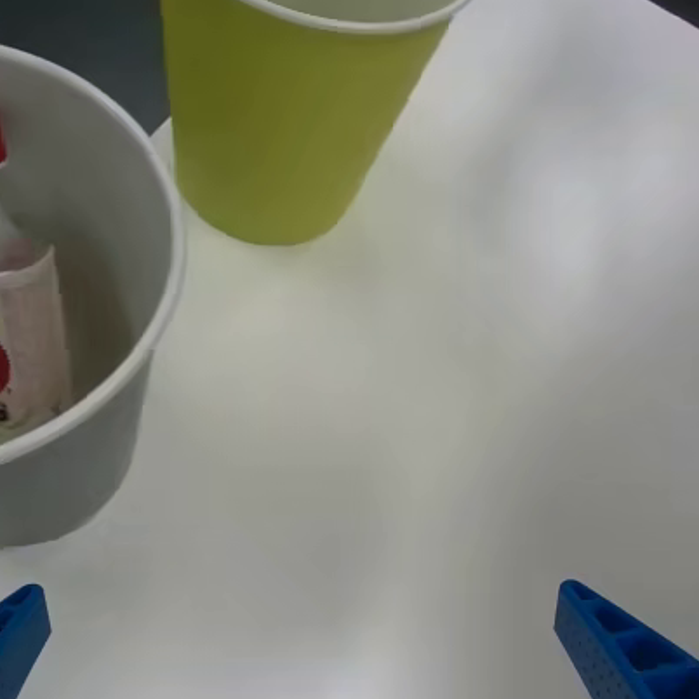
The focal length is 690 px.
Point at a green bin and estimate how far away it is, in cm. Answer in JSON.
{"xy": [286, 112], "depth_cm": 42.3}
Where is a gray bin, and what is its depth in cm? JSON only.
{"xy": [49, 492], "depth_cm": 33.4}
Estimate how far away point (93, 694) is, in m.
0.416
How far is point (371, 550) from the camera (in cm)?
48.8
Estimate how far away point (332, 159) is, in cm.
47.8
